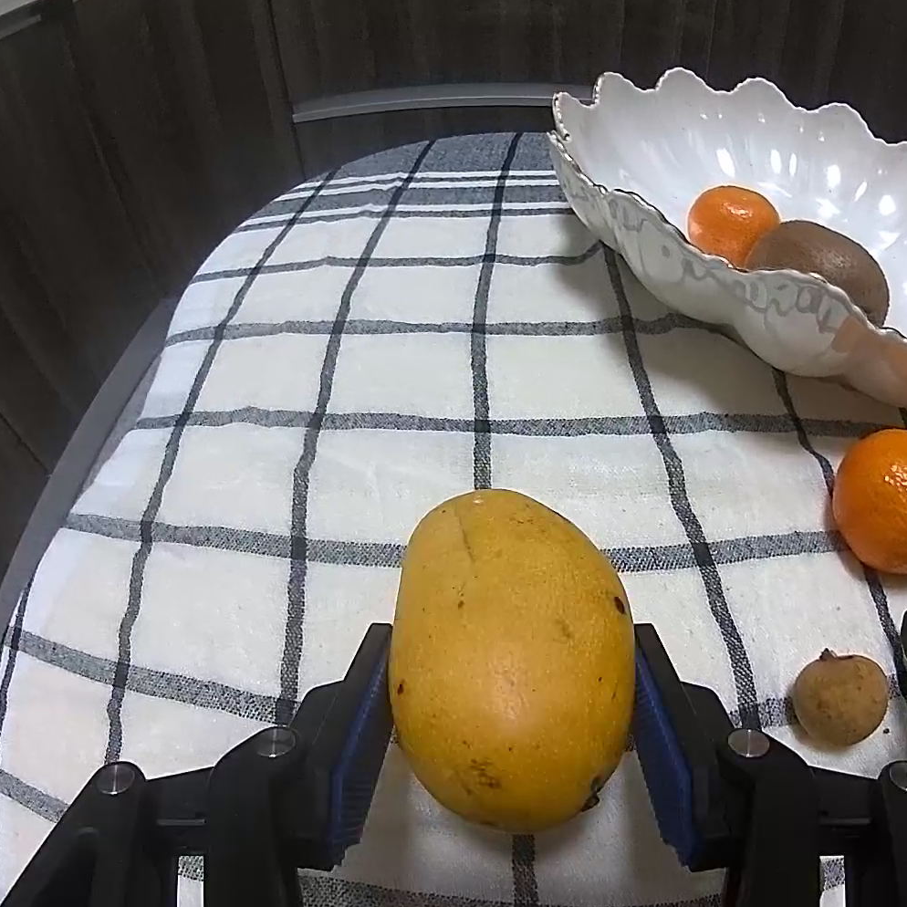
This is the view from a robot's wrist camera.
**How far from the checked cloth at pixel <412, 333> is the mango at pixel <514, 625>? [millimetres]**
161 mm.

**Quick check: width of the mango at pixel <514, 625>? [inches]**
1.8 in.

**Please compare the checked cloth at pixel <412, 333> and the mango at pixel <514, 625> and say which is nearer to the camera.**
The mango.

